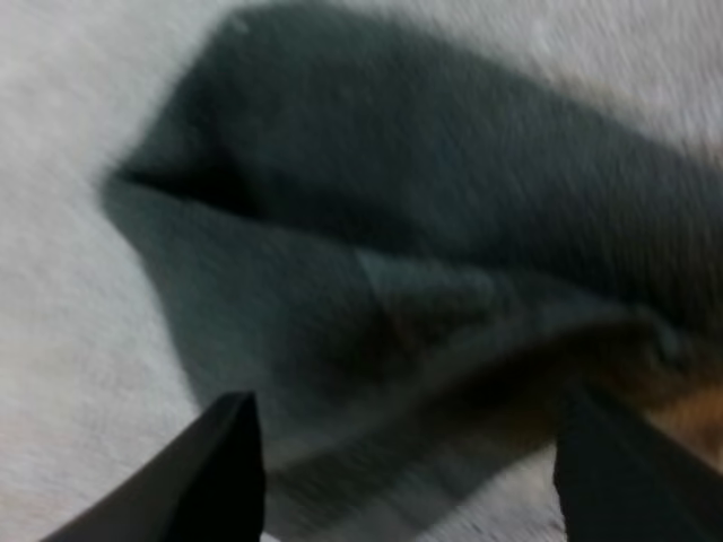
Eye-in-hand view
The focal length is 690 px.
As the crow flies, the surface at (467, 270) to the surface at (496, 287) is 0.8 centimetres.
From the viewpoint of this photo, the surface at (576, 297) is 14.7 centimetres away.
Relative to the camera, the surface at (539, 274) sits at a depth of 14.9 centimetres.
The 3D distance between the surface at (576, 297) and the surface at (512, 258) comes to 1.6 centimetres.
Measured from the camera, the surface at (562, 265) is 14.8 centimetres away.
Along the camera's viewing axis, the surface at (496, 287) is 15.2 centimetres out.
